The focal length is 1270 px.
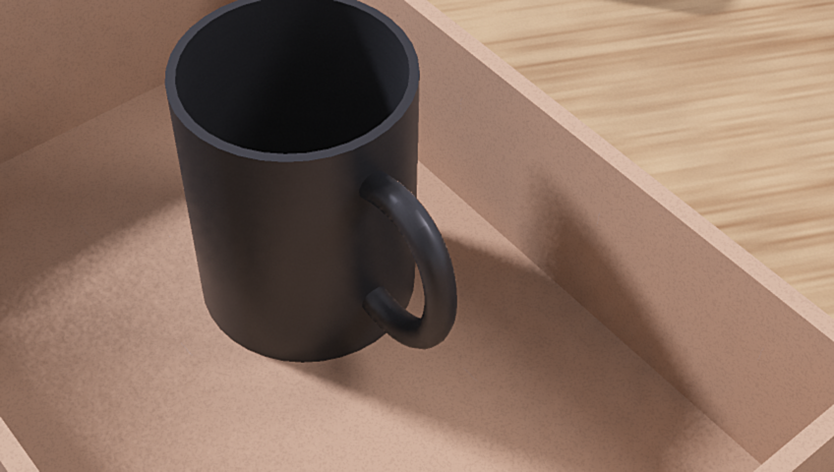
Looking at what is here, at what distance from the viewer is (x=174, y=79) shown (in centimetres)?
37.5

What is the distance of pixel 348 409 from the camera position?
16.34 inches

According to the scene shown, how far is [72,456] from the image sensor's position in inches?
15.83

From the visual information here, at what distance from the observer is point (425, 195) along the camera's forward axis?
0.48 meters

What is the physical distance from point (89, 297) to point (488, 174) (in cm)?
14.7

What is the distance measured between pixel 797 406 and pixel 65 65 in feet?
0.94

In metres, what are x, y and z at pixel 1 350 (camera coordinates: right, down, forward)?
(-0.140, 0.039, 0.428)

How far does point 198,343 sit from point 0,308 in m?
0.07

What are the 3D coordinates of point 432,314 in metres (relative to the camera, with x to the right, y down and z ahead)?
(0.004, 0.023, 0.374)

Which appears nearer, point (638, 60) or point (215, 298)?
point (215, 298)

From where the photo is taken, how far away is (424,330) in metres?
0.38

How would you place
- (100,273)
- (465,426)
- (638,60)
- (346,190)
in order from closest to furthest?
(346,190)
(465,426)
(100,273)
(638,60)

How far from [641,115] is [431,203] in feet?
0.33

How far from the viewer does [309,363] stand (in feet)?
1.40

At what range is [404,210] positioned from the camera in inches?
14.18

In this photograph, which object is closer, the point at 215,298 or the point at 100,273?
the point at 215,298

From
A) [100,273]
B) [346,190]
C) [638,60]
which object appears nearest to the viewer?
[346,190]

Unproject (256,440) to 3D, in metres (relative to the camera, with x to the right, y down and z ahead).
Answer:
(-0.052, 0.065, 0.407)

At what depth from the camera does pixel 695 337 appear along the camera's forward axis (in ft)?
1.31

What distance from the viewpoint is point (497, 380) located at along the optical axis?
42.4 centimetres

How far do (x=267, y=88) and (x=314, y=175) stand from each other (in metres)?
0.08

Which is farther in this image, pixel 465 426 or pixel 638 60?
pixel 638 60

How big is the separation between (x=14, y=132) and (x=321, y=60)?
135 mm
